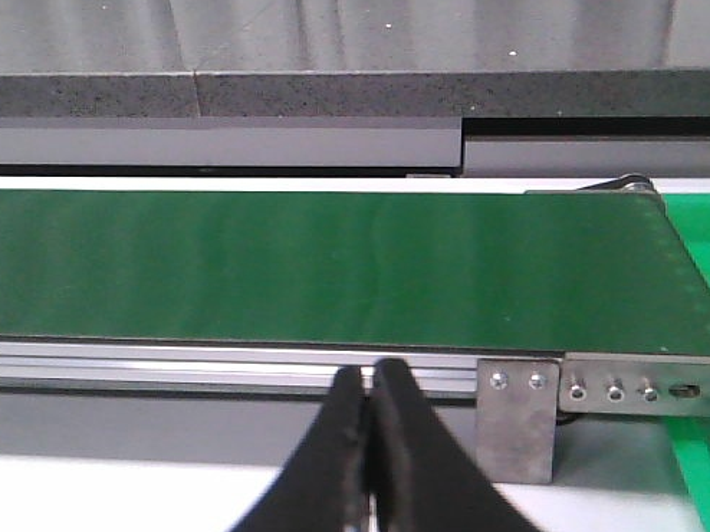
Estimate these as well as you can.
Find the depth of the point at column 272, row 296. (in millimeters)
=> 338 millimeters
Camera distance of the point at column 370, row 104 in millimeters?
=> 576 millimeters
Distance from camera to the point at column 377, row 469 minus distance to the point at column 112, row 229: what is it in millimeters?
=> -313 millimeters
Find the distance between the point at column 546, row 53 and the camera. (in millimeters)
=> 586 millimeters
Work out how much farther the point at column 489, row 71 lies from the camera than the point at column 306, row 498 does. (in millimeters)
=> 476 millimeters
